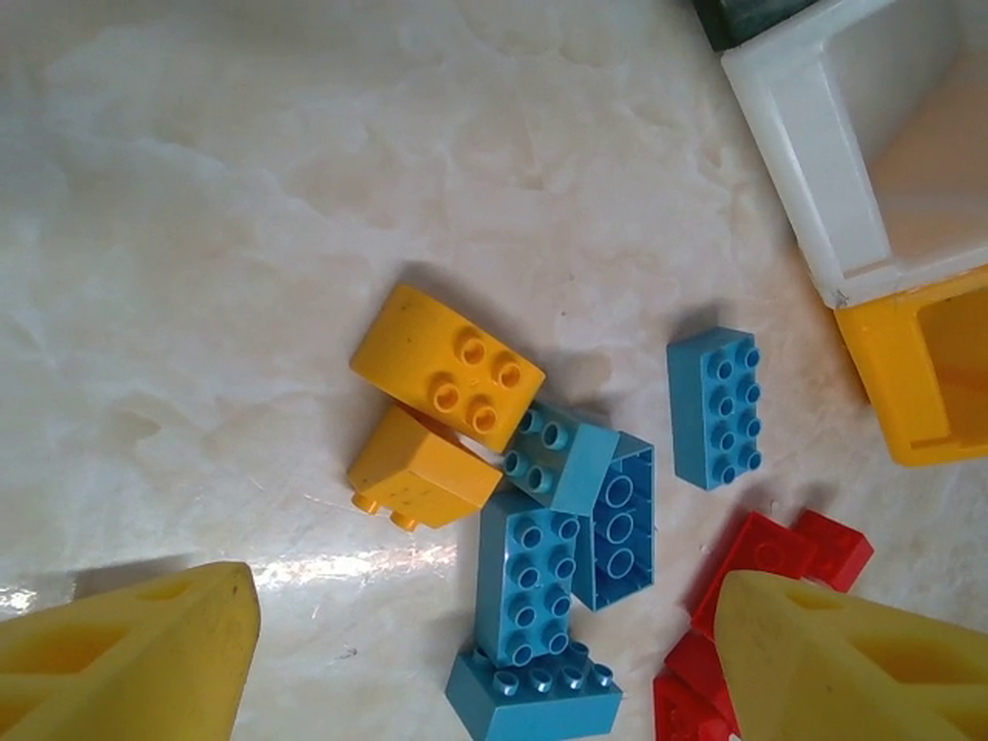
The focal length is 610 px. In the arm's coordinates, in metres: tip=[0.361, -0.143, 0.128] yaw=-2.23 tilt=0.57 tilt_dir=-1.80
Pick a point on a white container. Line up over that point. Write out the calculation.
White container: at (862, 93)
Where the gripper would land: (305, 415)
Error right in the picture ≈ 0.254 m
Error up in the picture ≈ 0.120 m
Picture right, in the arm's axes = (cos(yaw), sin(yaw)) = (cos(-2.23), sin(-2.23)) = (-0.612, -0.790)
Picture up, in the arm's axes = (-sin(yaw), cos(yaw)) = (0.790, -0.612)
Move = error right × picture right + error up × picture up = 0.254 × (-0.612, -0.790) + 0.120 × (0.790, -0.612) = (-0.061, -0.274) m
New position = tip + move = (0.361, -0.143) + (-0.061, -0.274) = (0.300, -0.417) m
Distance to move = √((-0.061)² + (-0.274)²) = 0.281 m
Lined up to begin with (within 0.02 m)? 0.281 ≥ 0.02, so no
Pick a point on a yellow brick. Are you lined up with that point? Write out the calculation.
Yellow brick: at (412, 470)
Where the gripper would land: (305, 415)
Error right in the picture ≈ 0.023 m
Error up in the picture ≈ -0.011 m
Picture right, in the arm's axes = (cos(yaw), sin(yaw)) = (cos(-2.23), sin(-2.23)) = (-0.612, -0.790)
Picture up, in the arm's axes = (-sin(yaw), cos(yaw)) = (0.790, -0.612)
Move = error right × picture right + error up × picture up = 0.023 × (-0.612, -0.790) + (-0.011) × (0.790, -0.612) = (-0.023, -0.011) m
New position = tip + move = (0.361, -0.143) + (-0.023, -0.011) = (0.338, -0.154) m
Distance to move = √((-0.023)² + (-0.011)²) = 0.025 m
Lined up (within 0.02 m)? 0.025 ≥ 0.02, so no
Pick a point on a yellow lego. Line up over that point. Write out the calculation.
Yellow lego: at (429, 358)
Where the gripper would land: (305, 415)
Error right in the picture ≈ 0.034 m
Error up in the picture ≈ 0.019 m
Picture right, in the arm's axes = (cos(yaw), sin(yaw)) = (cos(-2.23), sin(-2.23)) = (-0.612, -0.790)
Picture up, in the arm's axes = (-sin(yaw), cos(yaw)) = (0.790, -0.612)
Move = error right × picture right + error up × picture up = 0.034 × (-0.612, -0.790) + 0.019 × (0.790, -0.612) = (-0.006, -0.038) m
New position = tip + move = (0.361, -0.143) + (-0.006, -0.038) = (0.355, -0.181) m
Distance to move = √((-0.006)² + (-0.038)²) = 0.038 m
Lined up to begin with (within 0.02 m)? 0.038 ≥ 0.02, so no
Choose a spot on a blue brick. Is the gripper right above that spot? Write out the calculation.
Blue brick: at (715, 392)
Where the gripper would land: (305, 415)
Error right in the picture ≈ 0.160 m
Error up in the picture ≈ -0.007 m (measured parallel to the ground, though from here the point appears above the landing spot)
Picture right, in the arm's axes = (cos(yaw), sin(yaw)) = (cos(-2.23), sin(-2.23)) = (-0.612, -0.790)
Picture up, in the arm's axes = (-sin(yaw), cos(yaw)) = (0.790, -0.612)
Move = error right × picture right + error up × picture up = 0.160 × (-0.612, -0.790) + (-0.007) × (0.790, -0.612) = (-0.103, -0.122) m
New position = tip + move = (0.361, -0.143) + (-0.103, -0.122) = (0.258, -0.265) m
Distance to move = √((-0.103)² + (-0.122)²) = 0.160 m
Lined up (within 0.02 m)? 0.160 ≥ 0.02, so no
